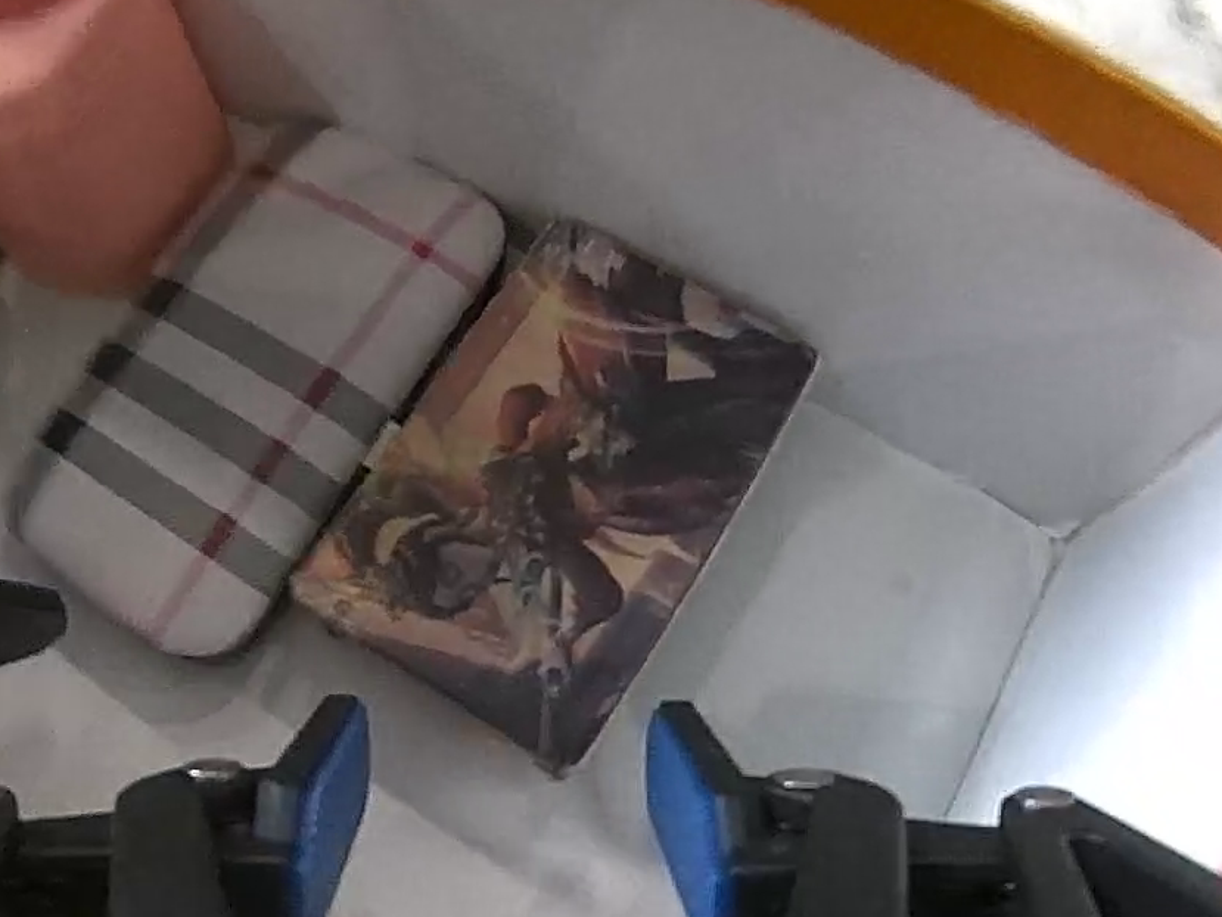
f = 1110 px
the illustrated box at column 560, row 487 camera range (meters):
0.19
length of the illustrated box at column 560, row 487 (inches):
3
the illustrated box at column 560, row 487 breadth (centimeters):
6
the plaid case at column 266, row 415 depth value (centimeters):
20
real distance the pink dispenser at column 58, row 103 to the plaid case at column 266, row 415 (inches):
3
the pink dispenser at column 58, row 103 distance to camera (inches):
7
